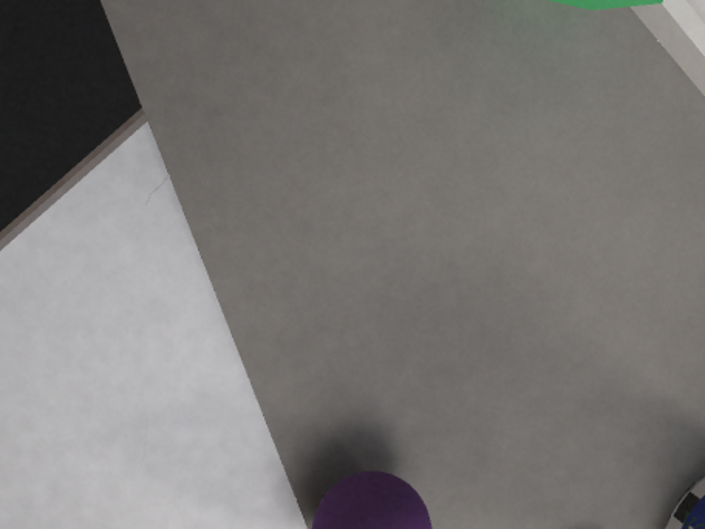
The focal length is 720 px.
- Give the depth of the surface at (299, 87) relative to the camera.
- That's 22.8 centimetres.
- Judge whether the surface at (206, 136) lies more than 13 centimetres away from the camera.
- Yes.
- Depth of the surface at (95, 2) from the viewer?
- Roughly 86.0 centimetres.
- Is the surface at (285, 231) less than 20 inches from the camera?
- Yes.
